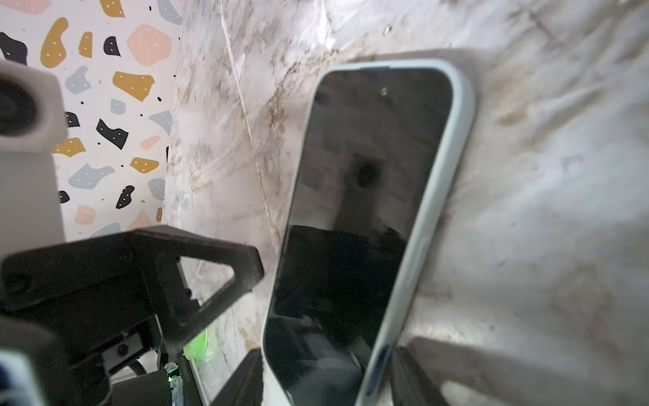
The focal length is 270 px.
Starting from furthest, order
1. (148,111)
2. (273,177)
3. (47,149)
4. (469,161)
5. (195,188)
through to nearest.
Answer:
(148,111) → (195,188) → (273,177) → (47,149) → (469,161)

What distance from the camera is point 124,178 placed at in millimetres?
469

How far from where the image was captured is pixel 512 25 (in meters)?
0.07

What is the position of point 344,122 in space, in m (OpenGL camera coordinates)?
(0.008, 0.031, -0.111)

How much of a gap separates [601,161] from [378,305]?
0.227 ft

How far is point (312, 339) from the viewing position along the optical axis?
11.8cm

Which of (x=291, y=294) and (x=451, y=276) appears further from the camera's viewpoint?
(x=291, y=294)

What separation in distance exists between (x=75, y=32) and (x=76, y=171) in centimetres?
18.9

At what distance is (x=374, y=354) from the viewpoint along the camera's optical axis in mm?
92

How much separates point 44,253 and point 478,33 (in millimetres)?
169

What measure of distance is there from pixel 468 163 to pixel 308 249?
0.07 meters

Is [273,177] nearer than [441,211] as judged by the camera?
No

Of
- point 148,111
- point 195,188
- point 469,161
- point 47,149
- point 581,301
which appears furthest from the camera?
point 148,111

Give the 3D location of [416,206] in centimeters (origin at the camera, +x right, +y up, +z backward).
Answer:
(2.9, -0.1, -8.4)

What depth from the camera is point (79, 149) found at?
16.76 inches

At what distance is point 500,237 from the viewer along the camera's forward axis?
0.241 feet

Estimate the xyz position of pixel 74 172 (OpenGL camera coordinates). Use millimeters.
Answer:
(-398, 44, -430)

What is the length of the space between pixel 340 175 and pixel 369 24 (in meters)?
0.06

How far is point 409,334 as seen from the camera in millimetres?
93

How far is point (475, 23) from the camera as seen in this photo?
83mm

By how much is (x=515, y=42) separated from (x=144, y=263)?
17.5 centimetres

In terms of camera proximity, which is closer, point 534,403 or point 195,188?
point 534,403

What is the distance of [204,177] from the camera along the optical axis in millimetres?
283
